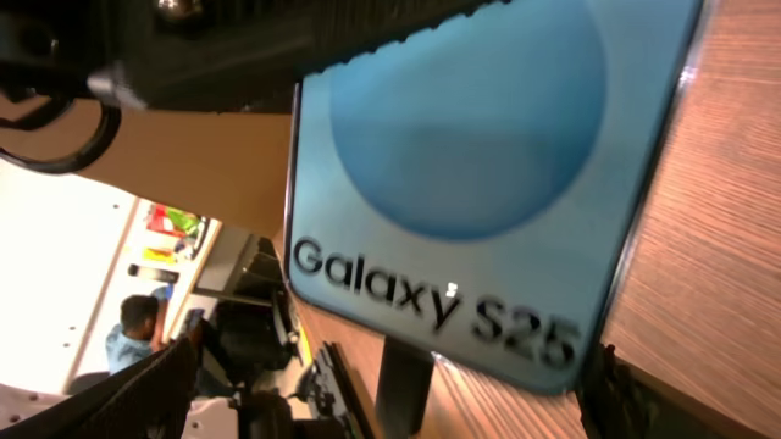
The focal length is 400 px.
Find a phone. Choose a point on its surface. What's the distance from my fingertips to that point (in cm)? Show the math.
Where the fingertips would meet: pixel (385, 363), depth ≈ 9.5 cm
Phone: pixel (478, 139), depth ≈ 6.8 cm
Forward = object depth − fingertip depth = 6.8 − 9.5 = -2.7 cm
Right of the fingertips ≈ 1.6 cm
Down from the fingertips ≈ -4.8 cm
Straight-line distance = √(forward² + right² + down²) = √((-2.7)² + 1.6² + (-4.8)²) = 5.7 cm
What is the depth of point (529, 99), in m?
0.063
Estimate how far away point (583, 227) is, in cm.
6.4
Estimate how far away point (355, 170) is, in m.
0.080
